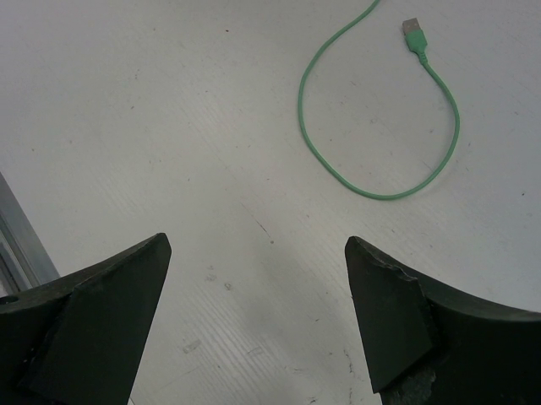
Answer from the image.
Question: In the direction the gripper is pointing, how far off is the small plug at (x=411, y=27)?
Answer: Approx. 22.4 cm

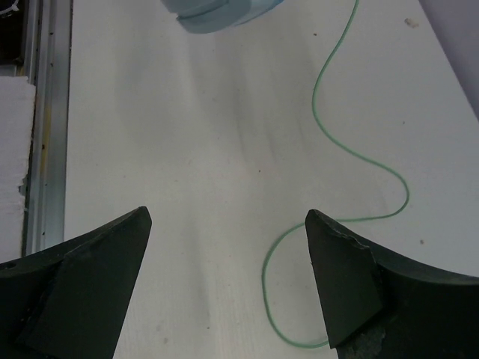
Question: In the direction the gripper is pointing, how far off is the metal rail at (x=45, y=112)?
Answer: Approx. 23.8 cm

